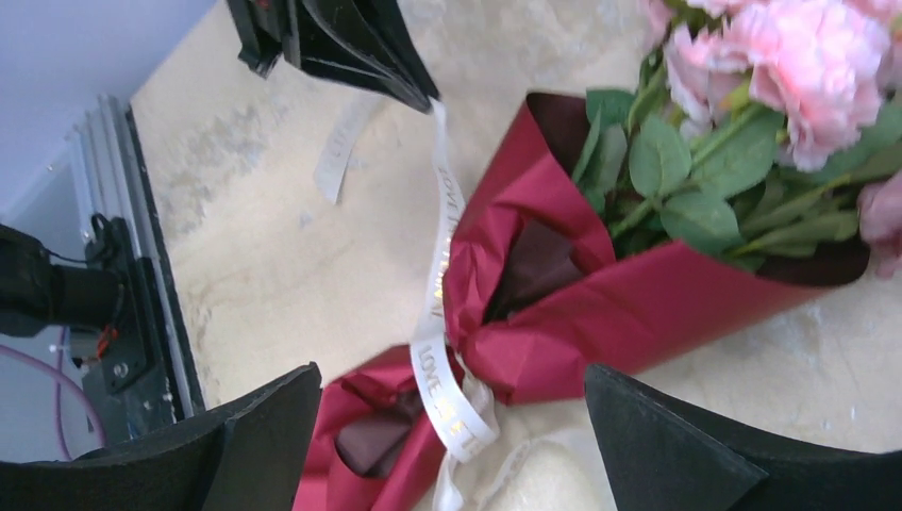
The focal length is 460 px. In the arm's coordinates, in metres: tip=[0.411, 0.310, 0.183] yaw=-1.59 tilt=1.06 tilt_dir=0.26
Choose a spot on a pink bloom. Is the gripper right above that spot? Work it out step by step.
Pink bloom: pixel (881, 196)
Going straight down, the gripper lands at: (547, 377)
Error right in the picture ~ 0.156 m
Error up in the picture ~ 0.075 m
Picture right, in the arm's axes = (cos(yaw), sin(yaw)) = (cos(-1.59), sin(-1.59)) = (-0.019, -1.000)
Picture up, in the arm's axes = (-sin(yaw), cos(yaw)) = (1.000, -0.019)
Move = error right * picture right + error up * picture up = 0.156 * (-0.019, -1.000) + 0.075 * (1.000, -0.019) = (0.072, -0.157) m
Target = tip + move = (0.411, 0.310) + (0.072, -0.157) = (0.483, 0.153) m
Distance to move = sqrt(0.072**2 + (-0.157)**2) = 0.173 m
Lined up (within 0.02 m)? 0.173 >= 0.02, so no
